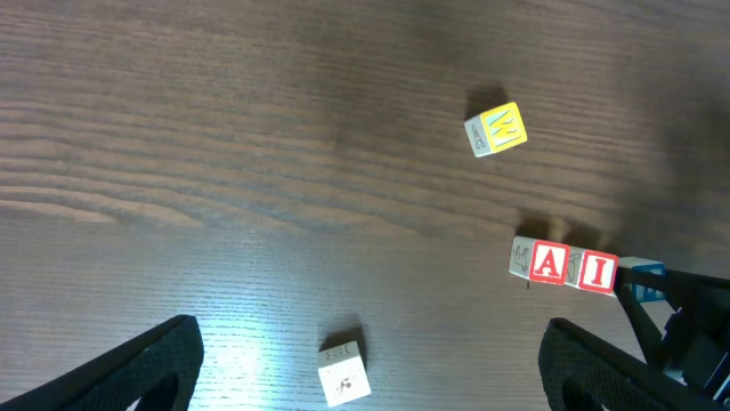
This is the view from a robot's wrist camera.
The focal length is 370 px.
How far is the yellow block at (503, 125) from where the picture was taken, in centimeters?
26.5 cm or so.
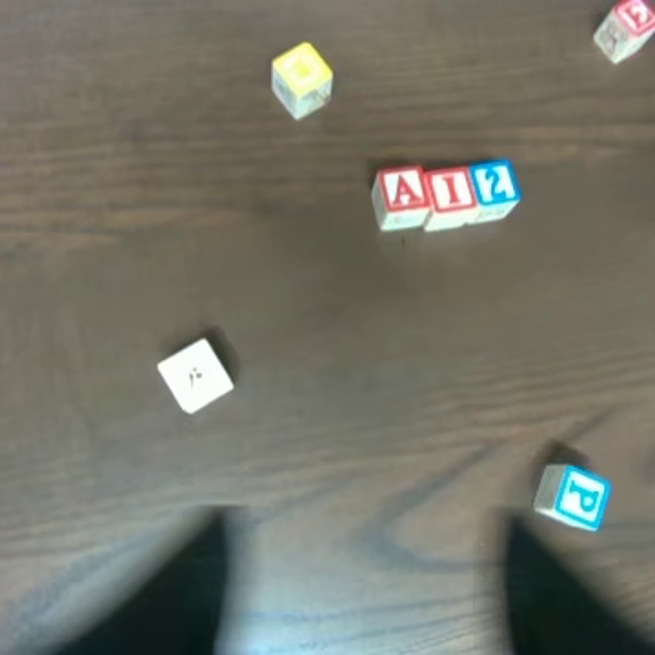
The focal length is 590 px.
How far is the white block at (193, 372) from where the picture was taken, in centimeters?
33.4 cm or so.
